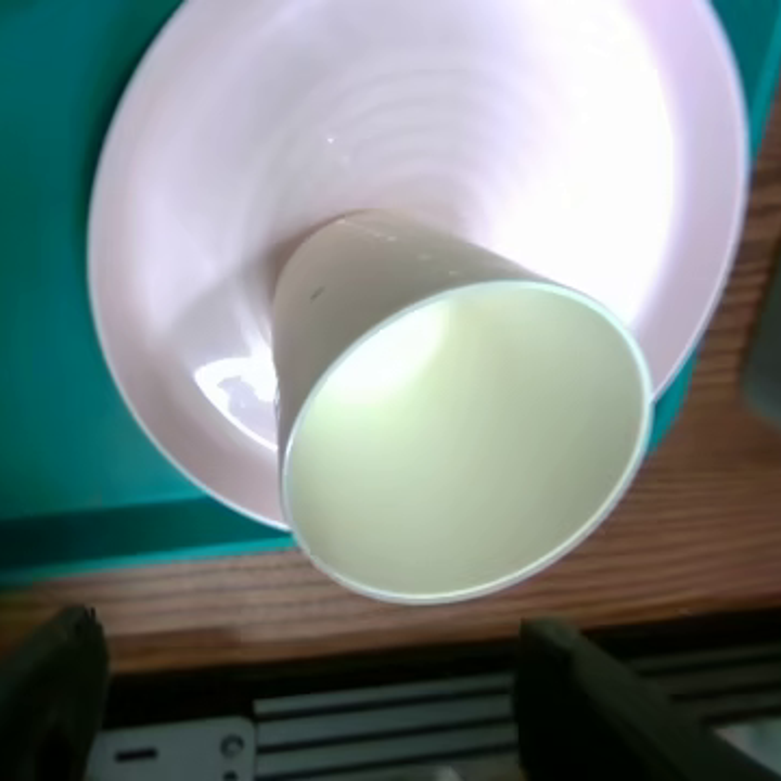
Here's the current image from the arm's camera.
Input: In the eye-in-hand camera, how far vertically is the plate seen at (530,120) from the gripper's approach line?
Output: 5.4cm up
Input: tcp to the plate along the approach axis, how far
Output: ~14.0cm
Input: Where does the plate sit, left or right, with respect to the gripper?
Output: right
